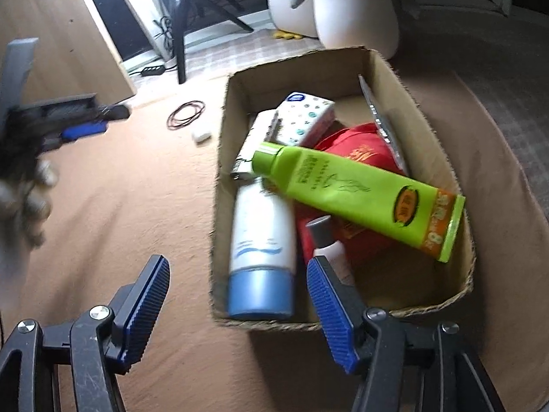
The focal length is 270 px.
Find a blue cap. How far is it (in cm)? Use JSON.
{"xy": [261, 293], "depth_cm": 15.4}
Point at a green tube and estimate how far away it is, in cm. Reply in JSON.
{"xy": [358, 193], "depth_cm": 16.0}
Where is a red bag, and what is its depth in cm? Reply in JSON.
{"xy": [360, 150], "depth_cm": 19.0}
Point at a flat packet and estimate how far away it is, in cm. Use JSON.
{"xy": [380, 115], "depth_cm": 20.0}
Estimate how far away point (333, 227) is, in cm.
16.7
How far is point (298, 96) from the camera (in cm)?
27.0
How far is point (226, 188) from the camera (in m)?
0.215
